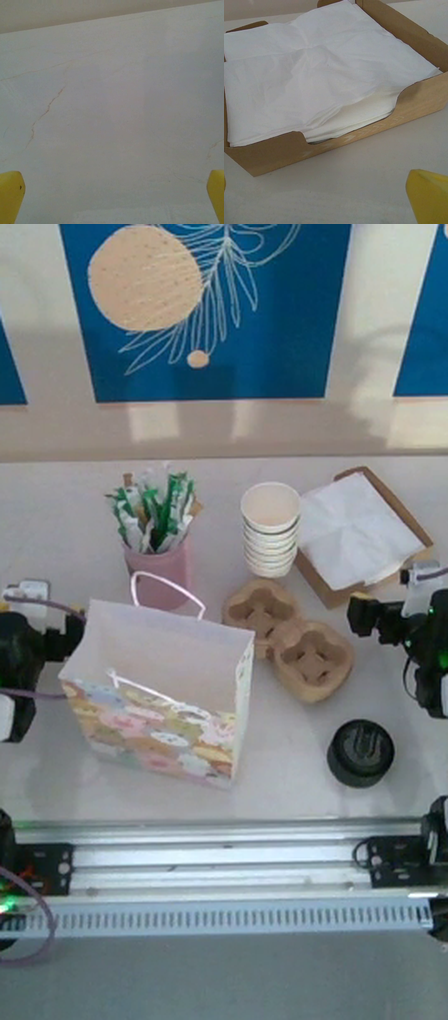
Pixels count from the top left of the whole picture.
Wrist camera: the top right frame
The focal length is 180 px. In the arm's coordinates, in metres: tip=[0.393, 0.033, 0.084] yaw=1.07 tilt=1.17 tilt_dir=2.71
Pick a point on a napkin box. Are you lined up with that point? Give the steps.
Napkin box: pixel (426, 98)
Where the gripper would land if it went straight down: (329, 209)
Offset right in the image ≈ 0.094 m
Offset up in the image ≈ 0.079 m
Image right, in the arm's axes = (cos(yaw), sin(yaw)) = (cos(1.07), sin(1.07)) = (0.480, 0.877)
Image up, in the arm's axes = (-sin(yaw), cos(yaw)) = (-0.877, 0.480)
Move = offset right × image right + offset up × image up = 0.094 × (0.480, 0.877) + 0.079 × (-0.877, 0.480) = (-0.024, 0.120) m
Goal = tip + move = (0.393, 0.033) + (-0.024, 0.120) = (0.369, 0.153) m
Distance to move = √((-0.024)² + 0.120²) = 0.122 m
Lined up (within 0.02 m)? 0.122 ≥ 0.02, so no
